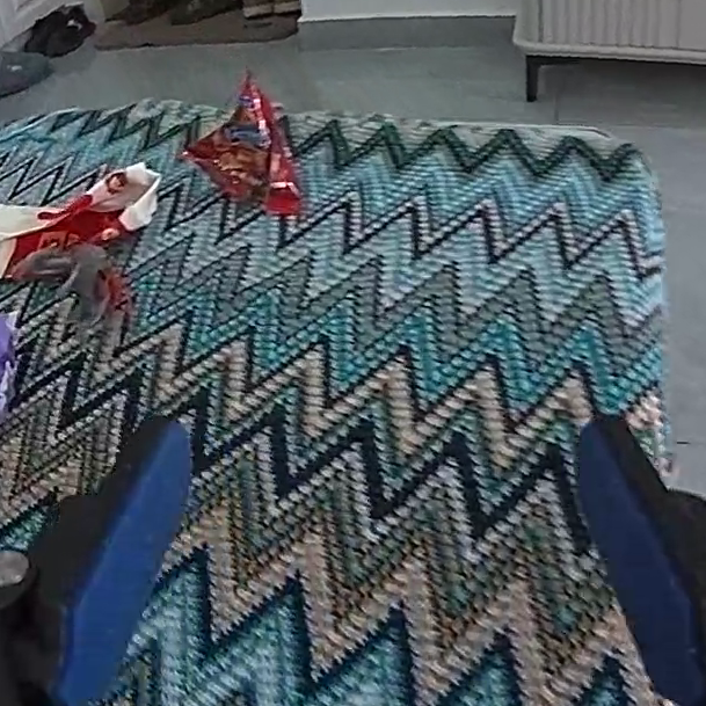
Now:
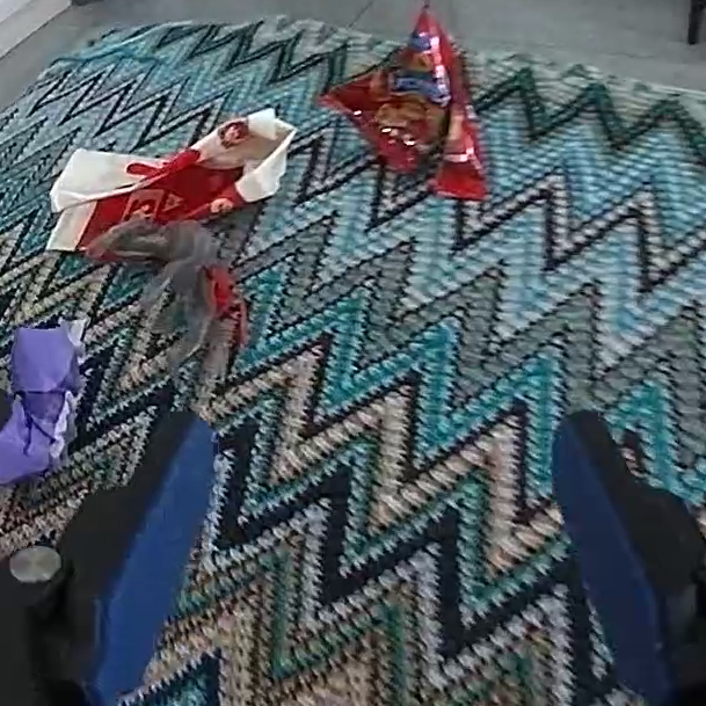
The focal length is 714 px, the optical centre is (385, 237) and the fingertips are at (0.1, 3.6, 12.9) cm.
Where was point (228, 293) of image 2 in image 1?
[119, 292]
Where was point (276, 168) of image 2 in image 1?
[149, 205]
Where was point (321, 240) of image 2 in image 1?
[183, 252]
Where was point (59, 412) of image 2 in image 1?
[2, 377]
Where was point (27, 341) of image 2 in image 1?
out of view
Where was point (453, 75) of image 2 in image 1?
[272, 126]
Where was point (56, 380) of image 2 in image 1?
out of view
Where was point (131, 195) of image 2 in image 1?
[43, 232]
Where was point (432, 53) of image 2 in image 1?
[256, 110]
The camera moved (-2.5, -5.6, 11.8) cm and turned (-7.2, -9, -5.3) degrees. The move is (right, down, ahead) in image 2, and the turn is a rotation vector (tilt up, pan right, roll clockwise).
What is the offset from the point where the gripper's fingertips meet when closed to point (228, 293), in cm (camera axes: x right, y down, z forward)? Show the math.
Same point in image 1: (119, 292)
Lens distortion: small
Corrected for the turn = (119, 292) rotated by (7.2, 9, 5.3) degrees = (241, 183)
Disparity in y = 183 − 293 = -110 px
Pixels from centre = 183 − 237 = -54 px
Depth = (focal length × move down − pixels from centre × move ahead) ÷ disparity = (714 × (-5.6) − (-54) × 11.8) ÷ (-110) = (-3998.4 − (-637.2)) ÷ (-110) = -3361.2 ÷ (-110) = 30.6 cm
Right of the camera = (x − centre x) × depth ÷ focal length = (228 − 385) × 30.6 ÷ 714 = -6.7 cm
Down from the camera = (y − centre y) × depth ÷ focal length = (293 − 237) × 30.6 ÷ 714 = 2.4 cm
Offset = (right, down, depth) − fingertips = (-6.7, 2.4, 30.6) − (0.1, 3.6, 12.9) = (-6.8, -1.2, 17.7) cm
Would closing now pinch that exact spot? no
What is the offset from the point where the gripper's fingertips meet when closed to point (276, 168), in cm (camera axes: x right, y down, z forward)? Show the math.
Same point in image 1: (149, 205)
Lens distortion: small
Corrected for the turn = (149, 205) rotated by (7.2, 9, 5.3) degrees = (274, 101)
Disparity in y = 101 − 168 = -67 px
Pixels from centre = 101 − 237 = -136 px
Depth = (focal length × move down − pixels from centre × move ahead) ÷ disparity = (714 × (-5.6) − (-136) × 11.8) ÷ (-67) = (-3998.4 − (-1604.8)) ÷ (-67) = -2393.6 ÷ (-67) = 35.7 cm
Right of the camera = (x − centre x) × depth ÷ focal length = (276 − 385) × 35.7 ÷ 714 = -5.5 cm
Down from the camera = (y − centre y) × depth ÷ focal length = (168 − 237) × 35.7 ÷ 714 = -3.5 cm
Offset = (right, down, depth) − fingertips = (-5.5, -3.5, 35.7) − (0.1, 3.6, 12.9) = (-5.6, -7.1, 22.8) cm
Would closing now pinch that exact spot? no
